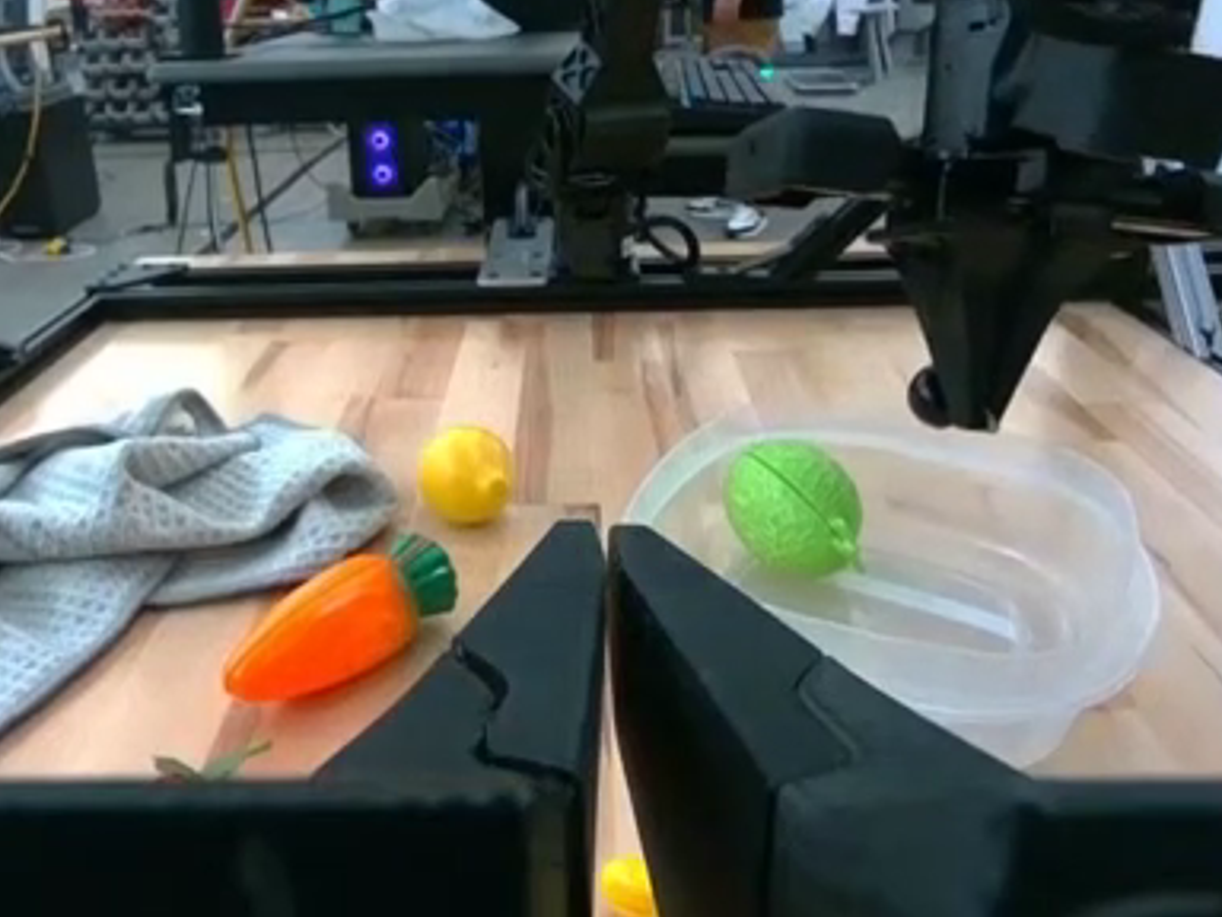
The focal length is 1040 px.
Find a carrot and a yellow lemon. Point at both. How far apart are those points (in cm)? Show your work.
Carrot: at (332, 628), depth ~ 35.8 cm
Yellow lemon: at (469, 466), depth ~ 45.6 cm
Difference in the image plane ~ 6.6 cm
Depth difference = 45.6 - 35.8 = 9.8 cm
Straight-line distance = sqrt(difference in the image plane**2 + depth difference**2) = sqrt(6.6**2 + 9.8**2) = 11.8 cm
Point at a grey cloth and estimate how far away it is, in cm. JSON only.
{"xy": [157, 507], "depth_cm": 42.5}
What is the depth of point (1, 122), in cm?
345.6
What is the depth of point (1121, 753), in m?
0.317
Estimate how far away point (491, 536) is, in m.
0.456
